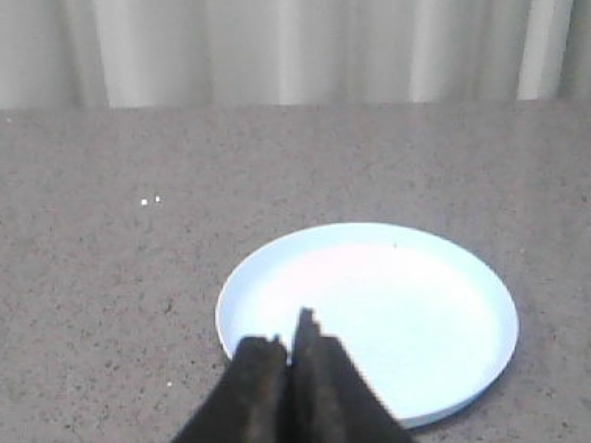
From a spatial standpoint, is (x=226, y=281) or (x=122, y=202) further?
(x=122, y=202)

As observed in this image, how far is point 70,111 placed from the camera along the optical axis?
762 mm

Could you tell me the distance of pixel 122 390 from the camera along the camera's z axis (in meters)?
0.447

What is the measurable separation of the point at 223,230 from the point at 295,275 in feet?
0.275

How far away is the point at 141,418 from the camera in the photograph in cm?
42.9

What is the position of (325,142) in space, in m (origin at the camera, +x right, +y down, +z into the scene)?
(0.027, -0.071, 0.692)

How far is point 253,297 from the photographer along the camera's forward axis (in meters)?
0.504

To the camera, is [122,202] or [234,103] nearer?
[122,202]

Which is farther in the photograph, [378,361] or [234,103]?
[234,103]

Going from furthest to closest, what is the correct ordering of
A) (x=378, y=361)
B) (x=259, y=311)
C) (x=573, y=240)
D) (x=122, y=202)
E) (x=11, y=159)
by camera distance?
(x=11, y=159) > (x=122, y=202) > (x=573, y=240) > (x=259, y=311) > (x=378, y=361)

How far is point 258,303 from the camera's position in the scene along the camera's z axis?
503mm

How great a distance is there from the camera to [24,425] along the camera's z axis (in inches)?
16.83

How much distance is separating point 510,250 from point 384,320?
0.121 meters

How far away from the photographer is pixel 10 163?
2.223ft

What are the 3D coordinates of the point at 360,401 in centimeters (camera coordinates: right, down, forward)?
(0.8, 2.3, 9.8)

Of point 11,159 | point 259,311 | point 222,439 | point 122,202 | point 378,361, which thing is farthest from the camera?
point 11,159

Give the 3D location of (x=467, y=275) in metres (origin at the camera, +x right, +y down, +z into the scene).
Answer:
(0.114, 0.036, 0.508)

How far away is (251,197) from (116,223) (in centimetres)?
10.9

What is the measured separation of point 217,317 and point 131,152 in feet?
0.895

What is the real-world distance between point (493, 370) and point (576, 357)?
62 mm

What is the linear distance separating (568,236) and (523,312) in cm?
9.8

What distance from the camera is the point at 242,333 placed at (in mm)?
477

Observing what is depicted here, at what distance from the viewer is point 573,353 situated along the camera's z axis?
1.520ft
